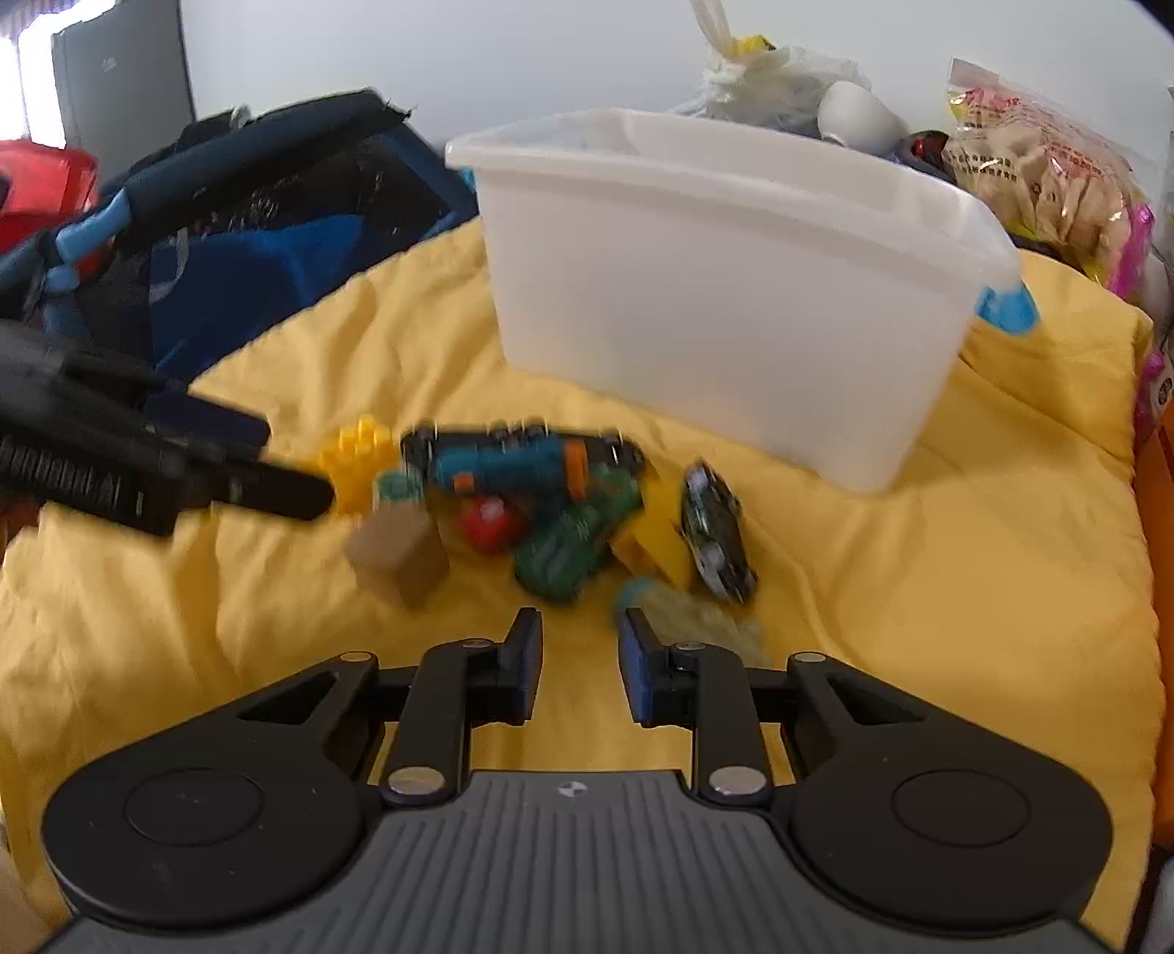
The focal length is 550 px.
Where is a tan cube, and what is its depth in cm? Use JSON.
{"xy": [397, 555], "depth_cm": 18.6}
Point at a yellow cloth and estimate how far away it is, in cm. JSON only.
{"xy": [992, 588], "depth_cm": 19.3}
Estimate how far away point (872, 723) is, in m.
0.073
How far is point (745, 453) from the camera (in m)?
0.251
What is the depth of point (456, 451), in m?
0.217
